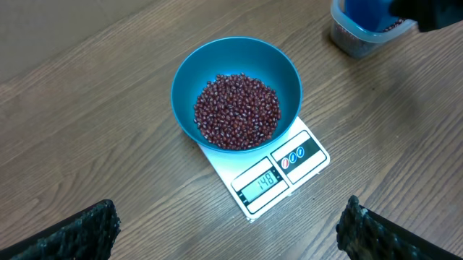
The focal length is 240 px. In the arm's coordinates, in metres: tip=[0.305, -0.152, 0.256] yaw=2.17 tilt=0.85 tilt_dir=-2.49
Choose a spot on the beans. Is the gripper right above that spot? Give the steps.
Beans: pixel (236, 110)
Going straight down, the gripper lands at: (240, 223)
Error right in the picture ≈ -0.004 m
Error up in the picture ≈ 0.152 m
Picture right, in the arm's axes = (cos(yaw), sin(yaw)) = (cos(2.17), sin(2.17)) = (-0.564, 0.826)
Picture up, in the arm's axes = (-sin(yaw), cos(yaw)) = (-0.826, -0.564)
Move = error right × picture right + error up × picture up = -0.004 × (-0.564, 0.826) + 0.152 × (-0.826, -0.564) = (-0.123, -0.089) m
Goal = tip + move = (0.305, -0.152) + (-0.123, -0.089) = (0.182, -0.241) m
Distance to move = √((-0.123)² + (-0.089)²) = 0.152 m
Lined up (within 0.02 m)? 0.152 ≥ 0.02, so no
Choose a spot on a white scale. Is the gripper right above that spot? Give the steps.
White scale: pixel (278, 177)
Going straight down, the gripper lands at: (240, 223)
Error right in the picture ≈ 0.056 m
Error up in the picture ≈ 0.065 m
Picture right, in the arm's axes = (cos(yaw), sin(yaw)) = (cos(2.17), sin(2.17)) = (-0.564, 0.826)
Picture up, in the arm's axes = (-sin(yaw), cos(yaw)) = (-0.826, -0.564)
Move = error right × picture right + error up × picture up = 0.056 × (-0.564, 0.826) + 0.065 × (-0.826, -0.564) = (-0.085, 0.010) m
Goal = tip + move = (0.305, -0.152) + (-0.085, 0.010) = (0.220, -0.142) m
Distance to move = √((-0.085)² + 0.010²) = 0.086 m
Lined up (within 0.02 m)? 0.086 ≥ 0.02, so no
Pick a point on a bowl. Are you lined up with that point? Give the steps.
Bowl: pixel (189, 65)
Going straight down, the gripper lands at: (240, 223)
Error right in the picture ≈ -0.069 m
Error up in the picture ≈ 0.204 m
Picture right, in the arm's axes = (cos(yaw), sin(yaw)) = (cos(2.17), sin(2.17)) = (-0.564, 0.826)
Picture up, in the arm's axes = (-sin(yaw), cos(yaw)) = (-0.826, -0.564)
Move = error right × picture right + error up × picture up = -0.069 × (-0.564, 0.826) + 0.204 × (-0.826, -0.564) = (-0.130, -0.172) m
Goal = tip + move = (0.305, -0.152) + (-0.130, -0.172) = (0.175, -0.324) m
Distance to move = √((-0.130)² + (-0.172)²) = 0.216 m
Lined up (within 0.02 m)? 0.216 ≥ 0.02, so no
